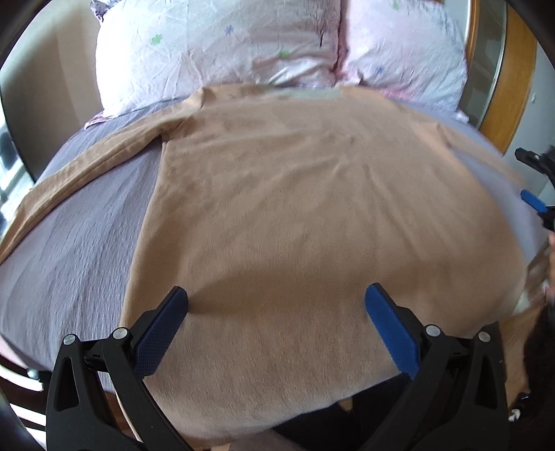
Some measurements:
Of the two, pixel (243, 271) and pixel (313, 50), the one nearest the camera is pixel (243, 271).
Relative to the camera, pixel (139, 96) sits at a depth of 279 mm.
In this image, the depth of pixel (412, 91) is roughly 376 mm.
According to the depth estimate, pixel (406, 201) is 159 mm from the camera.
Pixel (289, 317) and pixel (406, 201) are 136 mm apart.
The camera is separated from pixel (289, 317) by 104 mm.
